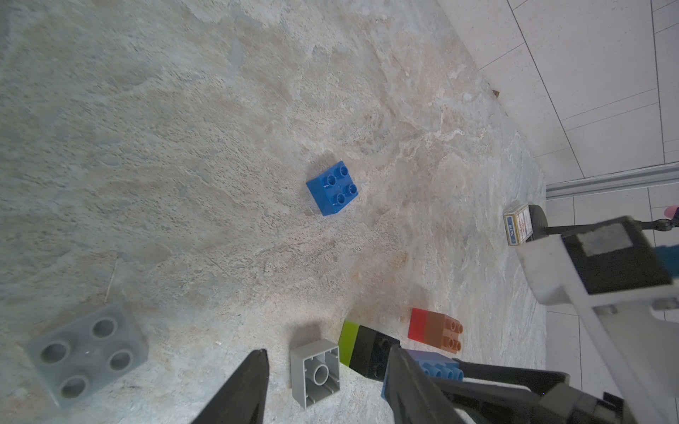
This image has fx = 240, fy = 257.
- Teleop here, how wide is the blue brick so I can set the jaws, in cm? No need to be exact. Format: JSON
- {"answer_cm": 4}
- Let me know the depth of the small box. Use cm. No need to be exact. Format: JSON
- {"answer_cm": 43}
